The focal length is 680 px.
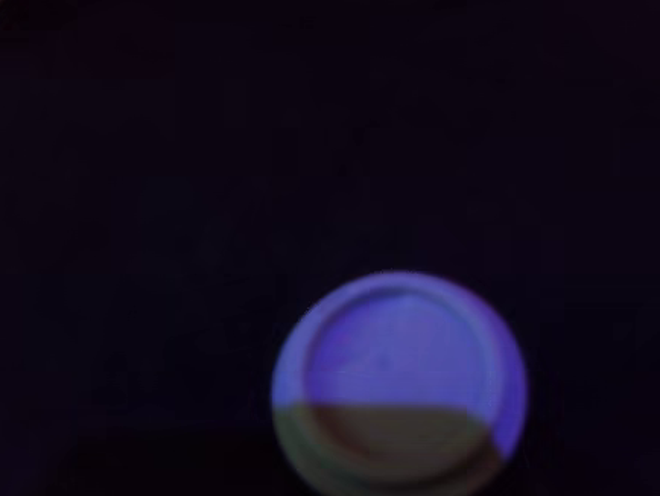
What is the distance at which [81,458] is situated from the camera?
129 millimetres

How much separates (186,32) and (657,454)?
166 mm

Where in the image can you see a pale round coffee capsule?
(400, 394)

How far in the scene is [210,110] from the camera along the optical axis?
187 millimetres

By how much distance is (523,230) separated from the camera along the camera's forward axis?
0.162 m

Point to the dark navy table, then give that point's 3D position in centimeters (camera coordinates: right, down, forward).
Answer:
[189,221], at (-3.3, -0.6, 16.3)

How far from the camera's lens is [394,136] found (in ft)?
0.596

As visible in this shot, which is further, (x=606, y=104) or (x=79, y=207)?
(x=606, y=104)

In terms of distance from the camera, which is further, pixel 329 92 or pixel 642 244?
pixel 329 92

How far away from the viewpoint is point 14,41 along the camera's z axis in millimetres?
203

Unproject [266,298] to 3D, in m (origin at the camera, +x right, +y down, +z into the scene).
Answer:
(-0.014, 0.011, 0.150)

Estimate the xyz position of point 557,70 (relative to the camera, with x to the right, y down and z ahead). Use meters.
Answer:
(0.067, -0.052, 0.199)

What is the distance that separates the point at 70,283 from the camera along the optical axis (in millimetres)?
152

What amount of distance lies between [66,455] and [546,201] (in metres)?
0.119

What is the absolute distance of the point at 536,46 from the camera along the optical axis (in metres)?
0.206

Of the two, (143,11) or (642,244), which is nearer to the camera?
(642,244)

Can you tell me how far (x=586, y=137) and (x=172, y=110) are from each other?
111mm

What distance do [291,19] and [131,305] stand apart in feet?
0.351

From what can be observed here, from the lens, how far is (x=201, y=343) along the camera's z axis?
0.143 metres
